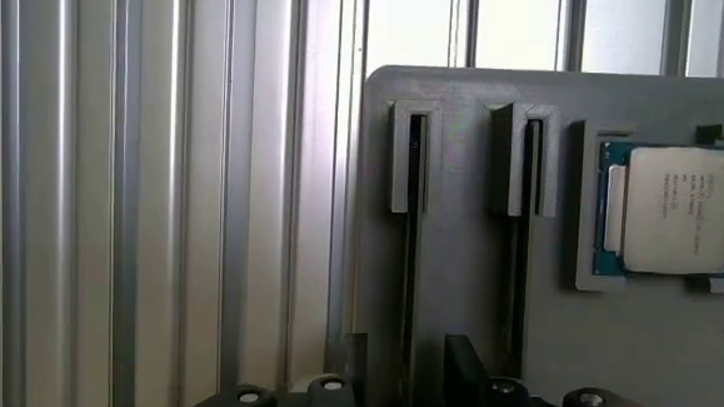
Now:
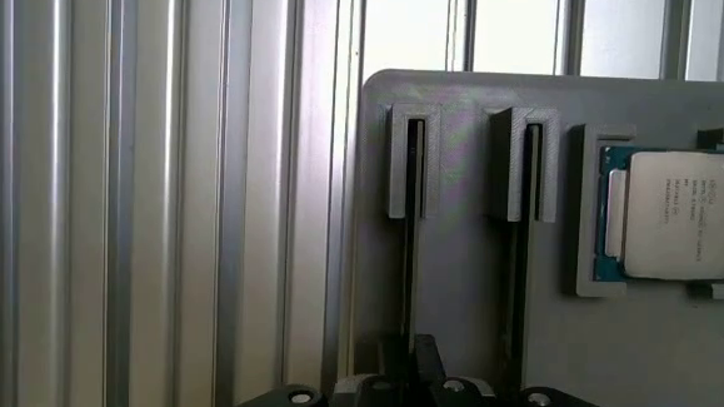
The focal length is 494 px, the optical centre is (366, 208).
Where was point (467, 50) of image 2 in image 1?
[469, 46]
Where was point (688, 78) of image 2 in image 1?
[688, 74]
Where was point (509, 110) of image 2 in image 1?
[510, 106]
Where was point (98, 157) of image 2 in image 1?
[103, 151]
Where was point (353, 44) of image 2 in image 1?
[356, 40]
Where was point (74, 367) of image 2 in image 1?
[81, 358]
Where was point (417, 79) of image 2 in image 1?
[419, 75]
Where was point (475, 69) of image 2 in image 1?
[477, 65]
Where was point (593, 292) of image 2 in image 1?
[592, 286]
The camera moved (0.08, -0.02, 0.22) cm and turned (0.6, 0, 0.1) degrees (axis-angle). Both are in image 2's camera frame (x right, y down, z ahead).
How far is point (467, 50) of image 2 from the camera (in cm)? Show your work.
Match in image 1: (469, 46)
Lens distortion: small
With the camera's turn undone = (469, 46) rotated by (-0.6, 0, -0.1) degrees = (468, 52)
Shift in y = 52 - 50 = 2 px, too small to triangulate
Depth ≈ 17.9 cm
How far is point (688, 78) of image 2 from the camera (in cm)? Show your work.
Match in image 1: (688, 74)
Lens distortion: small
With the camera's turn undone = (688, 74) rotated by (-0.6, 0, -0.1) degrees = (687, 79)
Shift in x = 687 - 688 = -1 px, too small to triangulate
Depth ≈ 17.9 cm
